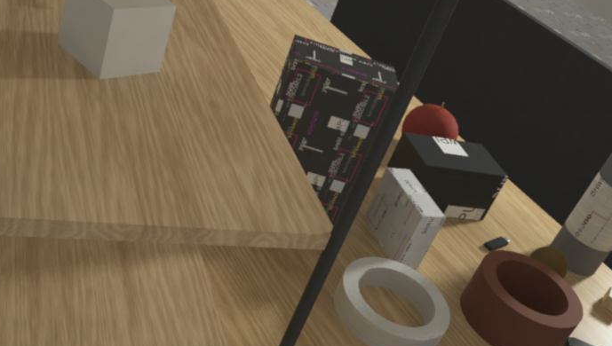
How much distance separates the camera from pixel <100, 2>? (Unit: centimetres) Answer in a sentence. -> The camera is 45.3 cm from pixel <100, 2>.
Depth reading at the box at <451, 173>? (Unit: centimetres) Answer in a sentence. -> The box at <451, 173> sits about 81.4 cm away.
How far away does pixel <521, 155> sit from the point where this was shot? (Unit: centimetres) Tell me briefly. -> About 139.0 cm from the camera.
Which one is more in the foreground, pixel <152, 233> or pixel <531, 37>? Answer in a sentence. -> Pixel <152, 233> is closer to the camera.
Pixel <15, 283> — depth? (Unit: centimetres) Answer in a sentence. -> It's about 53.2 cm away.
Which of pixel <432, 144> and pixel <175, 332> is the camera farther from? Tell me briefly. -> pixel <432, 144>
